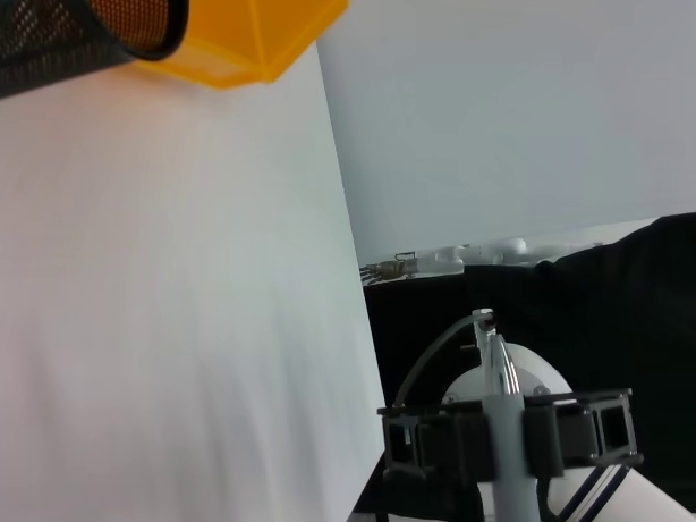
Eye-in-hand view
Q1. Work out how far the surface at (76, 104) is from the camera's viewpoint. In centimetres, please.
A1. 35.9

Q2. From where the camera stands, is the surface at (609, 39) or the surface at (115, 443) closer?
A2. surface at (115, 443)

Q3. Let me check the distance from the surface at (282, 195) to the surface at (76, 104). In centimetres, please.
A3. 26.2

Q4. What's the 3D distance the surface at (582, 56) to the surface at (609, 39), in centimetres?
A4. 2.9

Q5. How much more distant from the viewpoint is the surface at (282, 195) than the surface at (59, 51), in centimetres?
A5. 37.6

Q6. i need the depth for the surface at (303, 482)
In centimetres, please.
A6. 56.0

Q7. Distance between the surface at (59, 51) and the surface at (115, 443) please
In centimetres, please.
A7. 20.2

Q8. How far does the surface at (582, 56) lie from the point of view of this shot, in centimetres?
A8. 71.7

